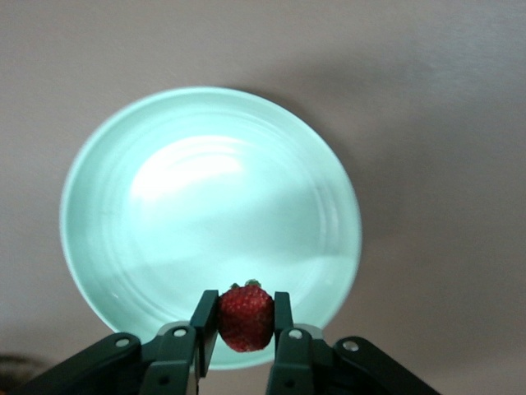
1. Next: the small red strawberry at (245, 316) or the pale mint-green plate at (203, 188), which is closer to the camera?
The small red strawberry is closer to the camera.
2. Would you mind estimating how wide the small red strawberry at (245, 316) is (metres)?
Best guess: 0.025 metres.
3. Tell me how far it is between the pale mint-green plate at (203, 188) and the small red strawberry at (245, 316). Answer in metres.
They're about 0.109 metres apart.
